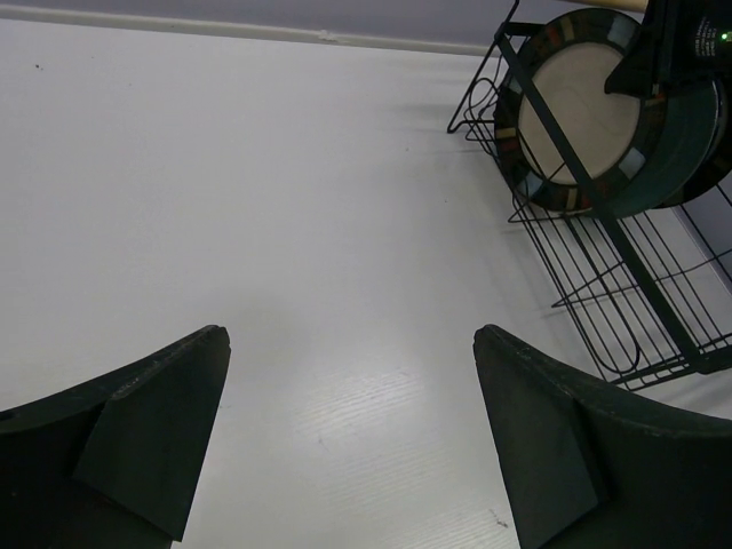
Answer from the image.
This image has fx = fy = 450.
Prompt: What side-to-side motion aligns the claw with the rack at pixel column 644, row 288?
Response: right 0.254 m

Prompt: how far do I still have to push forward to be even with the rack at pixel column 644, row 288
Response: 0.164 m

